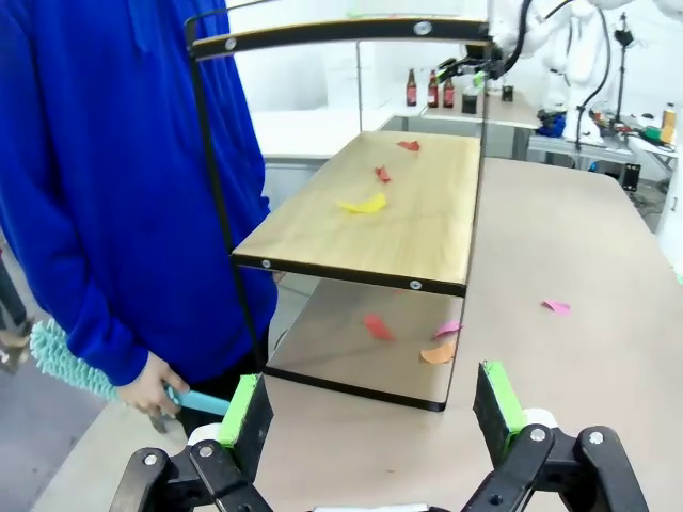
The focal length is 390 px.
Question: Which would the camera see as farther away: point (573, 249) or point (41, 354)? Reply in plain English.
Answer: Farther: point (573, 249)

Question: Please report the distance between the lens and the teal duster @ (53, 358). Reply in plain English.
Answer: It's about 47.7 cm away.

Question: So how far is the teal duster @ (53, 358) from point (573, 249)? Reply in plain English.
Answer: About 87.9 cm.

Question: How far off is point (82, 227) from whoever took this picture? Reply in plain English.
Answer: Approximately 40.5 cm.

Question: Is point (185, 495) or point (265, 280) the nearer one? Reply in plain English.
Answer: Going with point (185, 495).

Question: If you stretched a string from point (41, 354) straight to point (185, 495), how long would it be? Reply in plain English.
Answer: About 58.9 cm.

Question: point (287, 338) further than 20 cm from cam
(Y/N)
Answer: Y.

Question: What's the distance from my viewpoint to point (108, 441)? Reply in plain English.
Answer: I'd estimate 119.1 cm.

